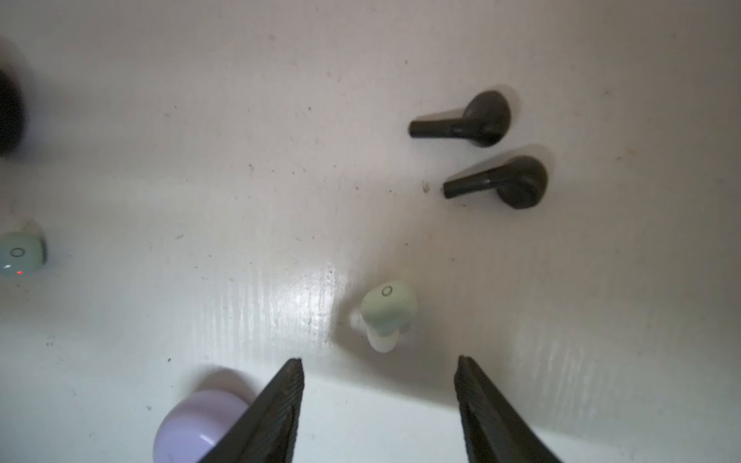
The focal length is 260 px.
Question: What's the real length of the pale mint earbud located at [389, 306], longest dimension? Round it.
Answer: 3 cm

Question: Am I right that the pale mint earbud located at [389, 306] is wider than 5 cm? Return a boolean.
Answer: false

